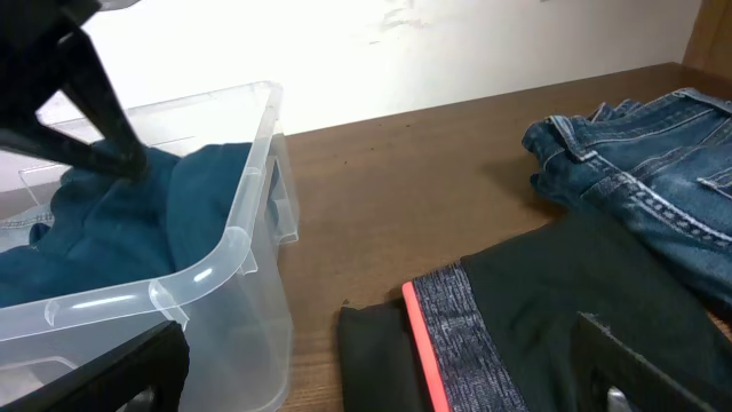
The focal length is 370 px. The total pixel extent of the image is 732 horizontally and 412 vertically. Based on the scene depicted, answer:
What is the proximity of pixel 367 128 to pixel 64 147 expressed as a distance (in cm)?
43.3

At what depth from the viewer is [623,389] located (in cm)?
6.9

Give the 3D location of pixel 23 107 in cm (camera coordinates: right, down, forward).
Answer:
(-15.0, -4.3, 16.2)

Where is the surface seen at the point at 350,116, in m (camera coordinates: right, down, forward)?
(-0.020, -0.143, 0.603)

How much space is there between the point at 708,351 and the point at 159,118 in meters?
0.42

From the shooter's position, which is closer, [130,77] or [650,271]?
[650,271]

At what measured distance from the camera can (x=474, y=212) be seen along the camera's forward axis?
37.0cm

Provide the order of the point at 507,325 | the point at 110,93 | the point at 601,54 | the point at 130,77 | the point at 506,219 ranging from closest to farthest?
the point at 110,93, the point at 507,325, the point at 506,219, the point at 130,77, the point at 601,54

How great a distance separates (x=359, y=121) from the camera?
60.7cm

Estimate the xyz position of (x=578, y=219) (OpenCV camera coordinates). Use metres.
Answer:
(0.147, 0.010, 0.252)

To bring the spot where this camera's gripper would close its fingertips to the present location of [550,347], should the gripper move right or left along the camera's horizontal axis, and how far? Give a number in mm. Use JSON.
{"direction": "right", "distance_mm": 102}

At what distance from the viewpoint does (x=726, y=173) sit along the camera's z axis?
0.889 feet

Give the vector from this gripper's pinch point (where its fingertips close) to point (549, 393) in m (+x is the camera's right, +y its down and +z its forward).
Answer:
(0.092, 0.057, 0.085)

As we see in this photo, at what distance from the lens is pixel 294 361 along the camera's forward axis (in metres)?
0.26

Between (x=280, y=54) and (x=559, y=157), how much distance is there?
404 millimetres

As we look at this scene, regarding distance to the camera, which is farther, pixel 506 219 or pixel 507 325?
pixel 506 219

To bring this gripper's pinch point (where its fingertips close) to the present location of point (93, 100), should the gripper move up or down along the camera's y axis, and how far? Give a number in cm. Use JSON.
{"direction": "up", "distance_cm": 9.0}

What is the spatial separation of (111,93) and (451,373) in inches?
9.47

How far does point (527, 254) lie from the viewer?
0.811 feet

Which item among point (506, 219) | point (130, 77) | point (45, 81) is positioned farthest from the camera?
point (130, 77)

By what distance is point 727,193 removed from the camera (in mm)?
256

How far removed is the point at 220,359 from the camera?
7.54 inches

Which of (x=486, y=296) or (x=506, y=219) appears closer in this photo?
(x=486, y=296)

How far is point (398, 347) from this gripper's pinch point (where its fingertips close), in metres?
0.17

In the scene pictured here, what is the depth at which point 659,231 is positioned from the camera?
0.26 metres

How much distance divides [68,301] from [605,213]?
339 mm

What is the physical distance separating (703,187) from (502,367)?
20.7 centimetres
